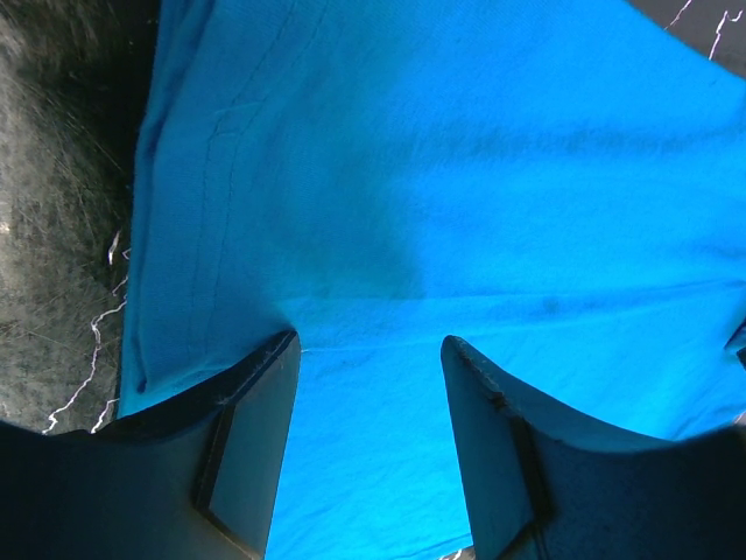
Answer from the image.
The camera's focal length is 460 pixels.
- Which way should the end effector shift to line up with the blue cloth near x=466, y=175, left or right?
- Right, that's it.
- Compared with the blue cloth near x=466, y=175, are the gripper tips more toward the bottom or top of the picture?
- The gripper tips are closer to the bottom edge than the blue cloth near x=466, y=175.
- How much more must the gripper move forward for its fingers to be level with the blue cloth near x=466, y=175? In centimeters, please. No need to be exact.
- 4 centimeters more.
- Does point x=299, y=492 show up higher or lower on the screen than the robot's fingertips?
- In the photo, point x=299, y=492 appears lower than the robot's fingertips.
